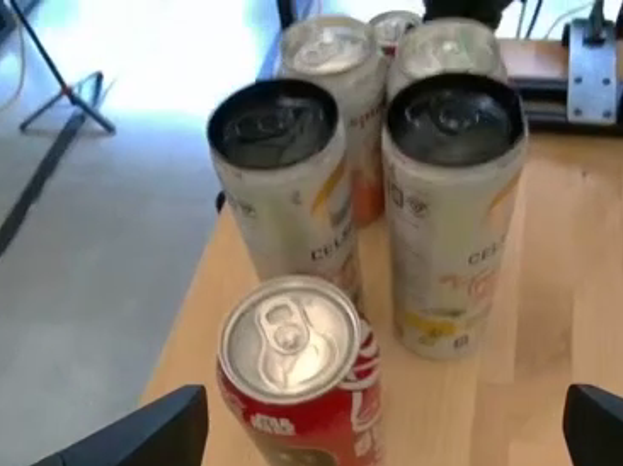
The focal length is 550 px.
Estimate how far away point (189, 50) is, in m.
2.30
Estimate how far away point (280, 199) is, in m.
0.22
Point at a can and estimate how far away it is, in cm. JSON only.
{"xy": [276, 135], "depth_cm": 22.0}
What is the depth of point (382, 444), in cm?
28.8
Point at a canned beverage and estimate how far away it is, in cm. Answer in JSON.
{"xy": [298, 356], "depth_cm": 20.1}
